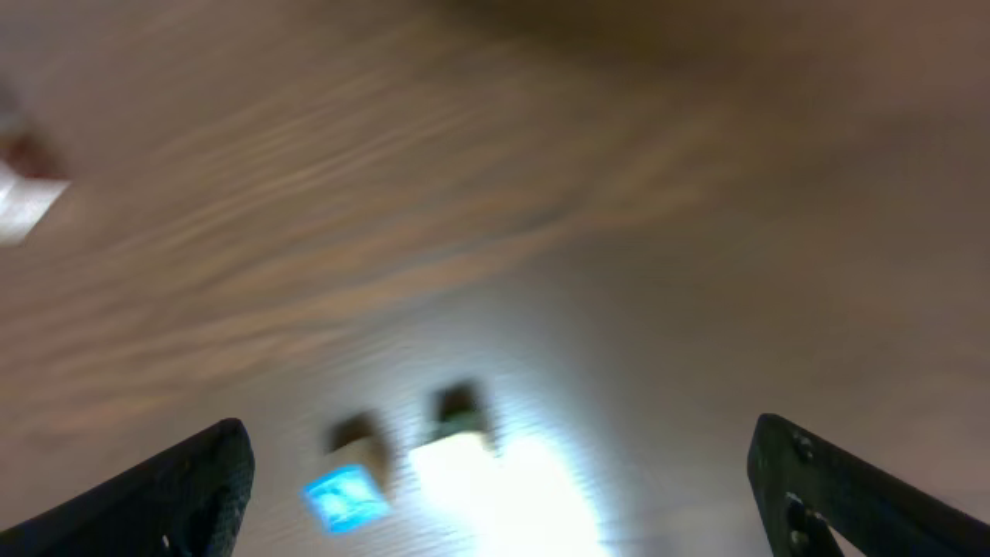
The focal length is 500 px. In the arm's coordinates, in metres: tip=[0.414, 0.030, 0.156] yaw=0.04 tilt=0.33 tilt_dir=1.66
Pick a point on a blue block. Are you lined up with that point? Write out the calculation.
Blue block: pixel (345, 497)
Spot straight below the gripper: (497, 309)
Error right in the picture ~ -0.076 m
Error up in the picture ~ -0.091 m
Picture right, in the arm's axes = (cos(yaw), sin(yaw)) = (cos(0.04), sin(0.04)) = (0.999, 0.040)
Picture up, in the arm's axes = (-sin(yaw), cos(yaw)) = (-0.040, 0.999)
Move = error right * picture right + error up * picture up = -0.076 * (0.999, 0.040) + (-0.091) * (-0.040, 0.999) = (-0.072, -0.094) m
Target = tip + move = (0.414, 0.030) + (-0.072, -0.094) = (0.342, -0.064) m
Length of the move = sqrt((-0.072)**2 + (-0.094)**2) = 0.118 m
Lined up (within 0.02 m)? 0.118 >= 0.02, so no
